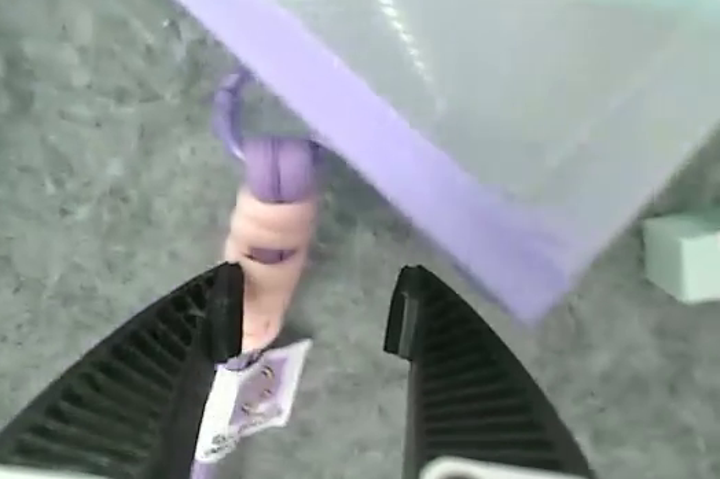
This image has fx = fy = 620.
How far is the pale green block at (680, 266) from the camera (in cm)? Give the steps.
Actual size ≈ 2.1 cm
Endpoints: (680, 214), (680, 301)
Size in the image = 301 - 214 = 87 px
Depth = focal length × actual size / size in the image = 620 × 2.1 / 87 = 15.0 cm
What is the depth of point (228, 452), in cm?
17.2
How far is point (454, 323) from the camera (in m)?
0.110
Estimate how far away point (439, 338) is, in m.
0.107
